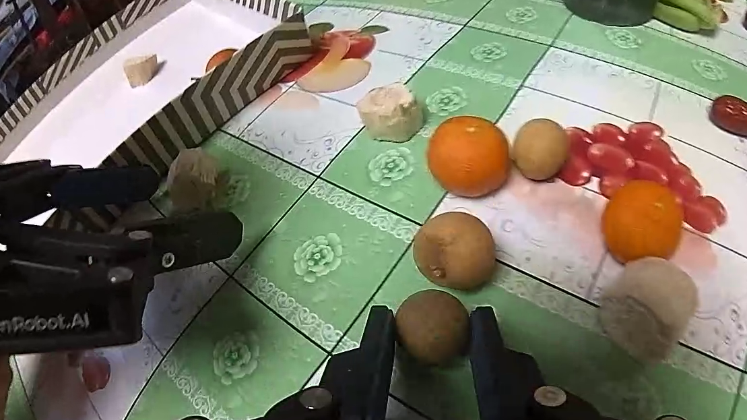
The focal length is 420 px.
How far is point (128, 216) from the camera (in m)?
0.186
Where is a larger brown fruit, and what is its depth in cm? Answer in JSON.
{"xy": [453, 249], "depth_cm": 12.6}
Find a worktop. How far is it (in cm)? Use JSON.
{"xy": [553, 72], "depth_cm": 20.6}
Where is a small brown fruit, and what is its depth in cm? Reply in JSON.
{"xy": [433, 326], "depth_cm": 11.1}
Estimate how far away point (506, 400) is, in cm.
7.8
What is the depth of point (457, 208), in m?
0.163
